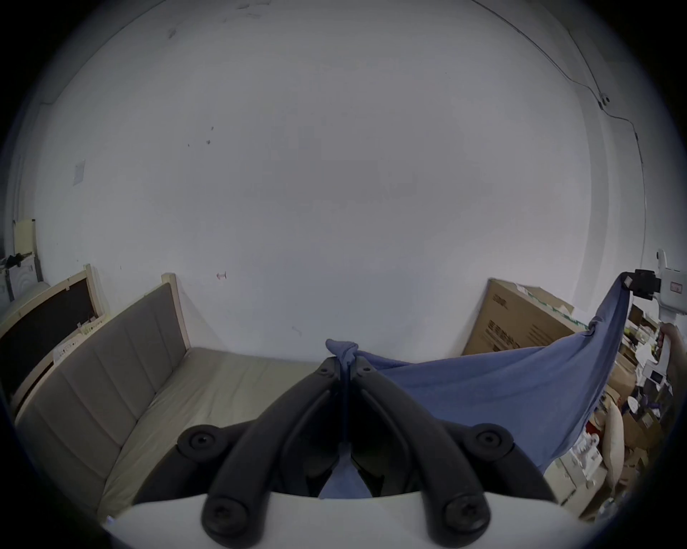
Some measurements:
What's the distance from my viewpoint to the spot at [194, 355]? I need it in centimetres. Leave out the unit. -> 76.5
Can you tell how far the spot at [323, 161] is from the camera? I need it in centimetres. Leave out the unit. -> 65.4
How far back from the lens is the spot at [237, 125]? I need it in centimetres. Leave out the unit. -> 56.6
Which is nearer to the camera, would you say: the spot at [375, 338] or the spot at [341, 238]? -> spot at [341, 238]
Using depth, how far is the spot at [237, 125] from the spot at [194, 355]? I need it in centimetres. Leave out the unit. -> 103.1
